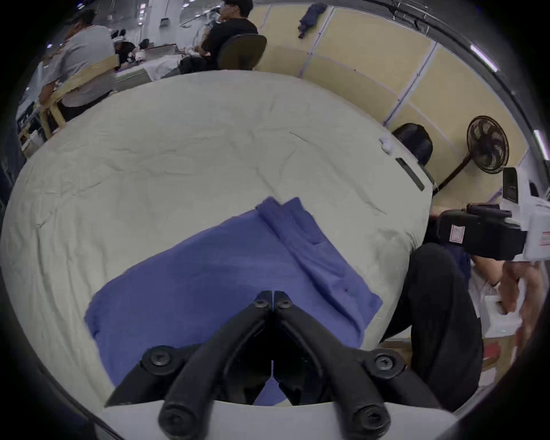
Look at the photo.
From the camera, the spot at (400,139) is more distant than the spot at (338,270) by 55.6 centimeters.
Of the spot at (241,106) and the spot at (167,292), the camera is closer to the spot at (167,292).
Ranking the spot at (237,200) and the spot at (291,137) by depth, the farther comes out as the spot at (291,137).
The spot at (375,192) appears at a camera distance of 30.6 centimeters.
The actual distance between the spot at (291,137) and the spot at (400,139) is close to 90.8 centimeters.
